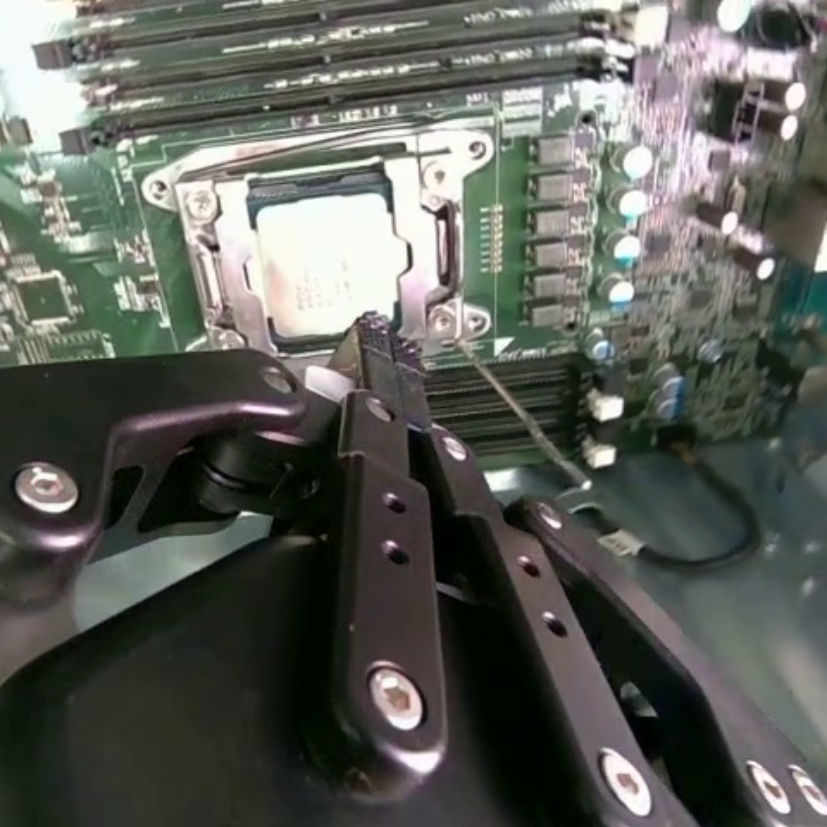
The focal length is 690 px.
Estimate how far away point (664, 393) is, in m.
0.24
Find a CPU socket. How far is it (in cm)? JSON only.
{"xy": [314, 231], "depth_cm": 20.2}
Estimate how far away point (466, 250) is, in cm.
21.4
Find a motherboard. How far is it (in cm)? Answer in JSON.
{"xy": [583, 190], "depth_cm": 20.4}
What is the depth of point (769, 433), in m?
0.26
